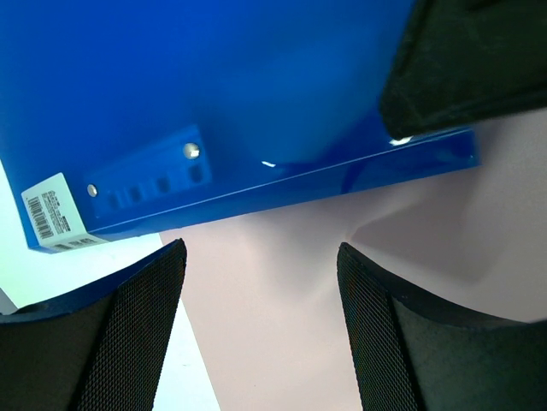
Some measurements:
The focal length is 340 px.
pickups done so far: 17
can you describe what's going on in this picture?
a shiny blue object with a white barcode label on one corner sits above a pale pinkish surface. two dark textured gripper fingers come in from the bottom, and another dark shape pokes in at the top right. there's a bright whitish area over on the left.
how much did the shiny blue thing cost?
can't tell from the photo
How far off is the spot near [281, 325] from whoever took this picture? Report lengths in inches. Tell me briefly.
Maybe 7.7 inches.
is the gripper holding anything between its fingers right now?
no, nothing between them
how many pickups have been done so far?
17 pickups
